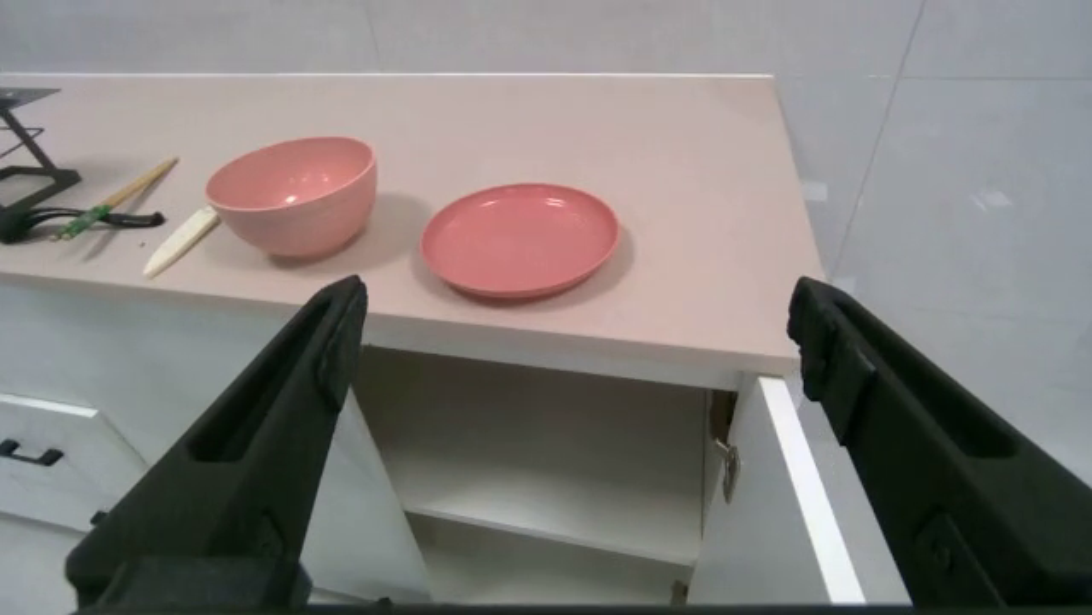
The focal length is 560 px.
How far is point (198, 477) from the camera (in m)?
0.072
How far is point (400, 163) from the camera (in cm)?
65.2
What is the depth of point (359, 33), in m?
0.907
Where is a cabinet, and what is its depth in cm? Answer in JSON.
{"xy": [546, 479], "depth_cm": 73.0}
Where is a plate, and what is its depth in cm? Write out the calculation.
Position in the image: (519, 238)
Opposite edges: (420, 243), (618, 243)
Span in the image = 618 - 420 = 198 px
Real span ~ 17.0 cm
Depth = focal length * real span / span in the image = 560 * 17.0 / 198 = 48.1 cm
